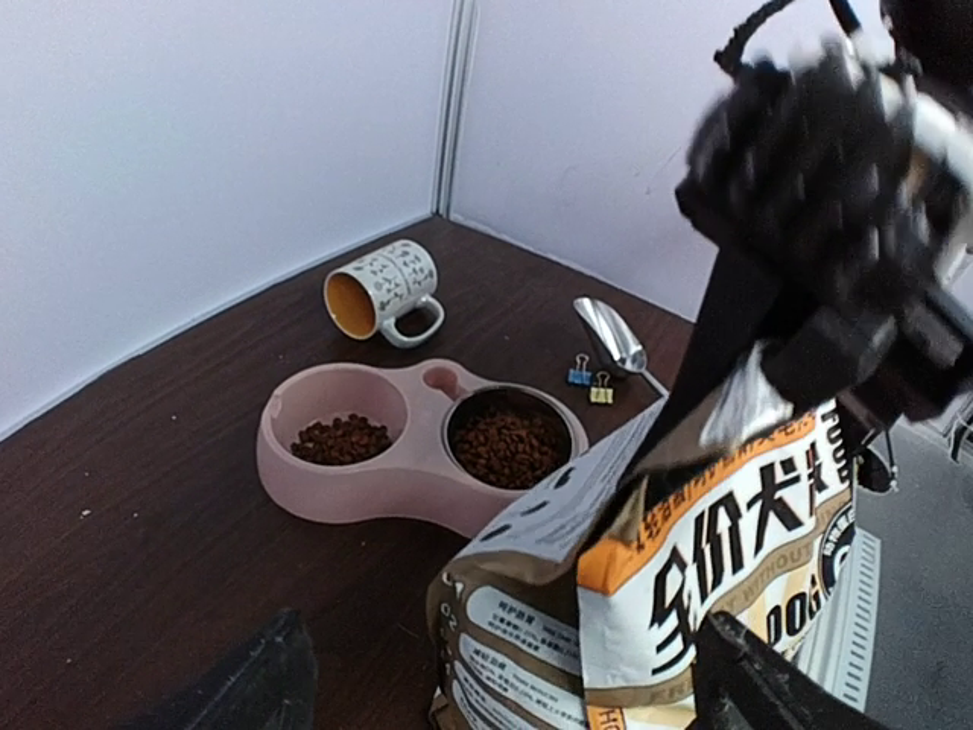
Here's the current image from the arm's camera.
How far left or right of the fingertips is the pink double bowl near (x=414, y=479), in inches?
Left by 2.8 in.
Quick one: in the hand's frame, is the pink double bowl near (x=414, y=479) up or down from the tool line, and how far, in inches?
Down by 5.8 in.
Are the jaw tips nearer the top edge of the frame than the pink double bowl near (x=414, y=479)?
No.
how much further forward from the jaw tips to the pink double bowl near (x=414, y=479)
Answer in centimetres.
26.7 cm.
